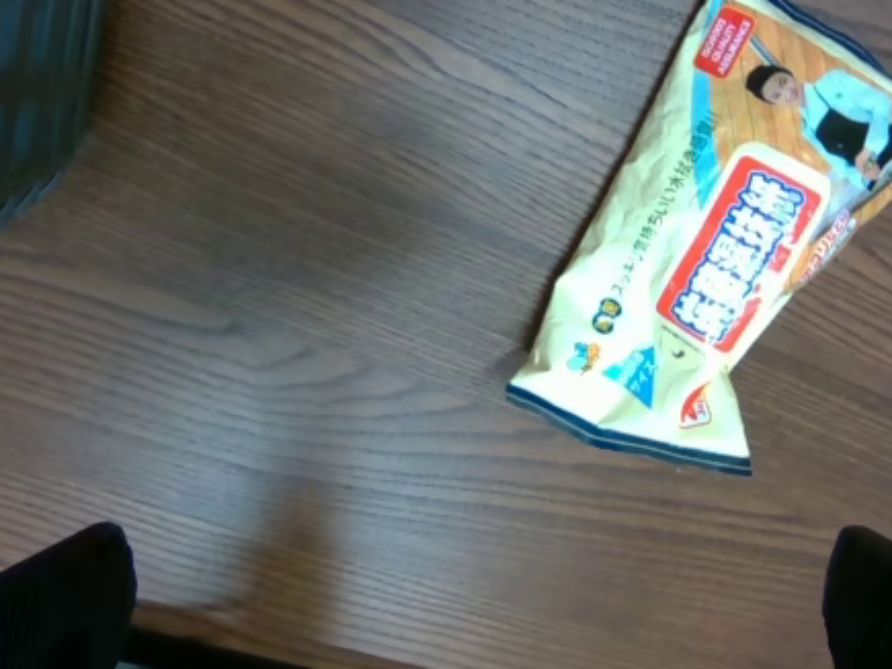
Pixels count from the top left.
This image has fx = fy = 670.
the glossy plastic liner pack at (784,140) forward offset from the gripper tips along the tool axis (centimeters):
23.9
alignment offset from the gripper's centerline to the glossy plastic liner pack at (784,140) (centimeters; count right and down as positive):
[14.3, -1.5]
